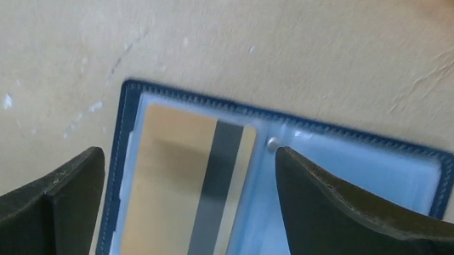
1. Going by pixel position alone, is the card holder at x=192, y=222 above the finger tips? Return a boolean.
False
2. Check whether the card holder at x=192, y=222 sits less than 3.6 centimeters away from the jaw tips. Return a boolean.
False
